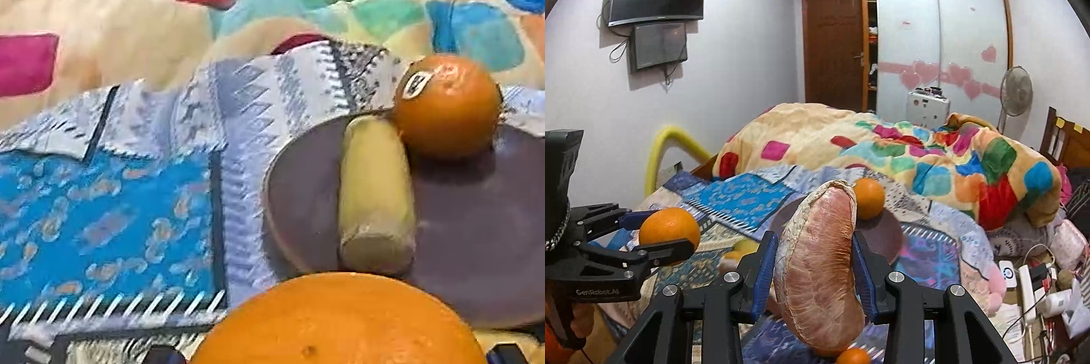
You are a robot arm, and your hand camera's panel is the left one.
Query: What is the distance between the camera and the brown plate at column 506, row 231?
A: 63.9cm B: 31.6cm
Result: B
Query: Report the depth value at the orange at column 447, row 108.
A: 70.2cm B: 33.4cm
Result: B
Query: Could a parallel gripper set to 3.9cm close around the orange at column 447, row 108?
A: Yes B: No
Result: B
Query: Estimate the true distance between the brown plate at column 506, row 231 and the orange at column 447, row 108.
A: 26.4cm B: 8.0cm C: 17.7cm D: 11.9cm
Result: B
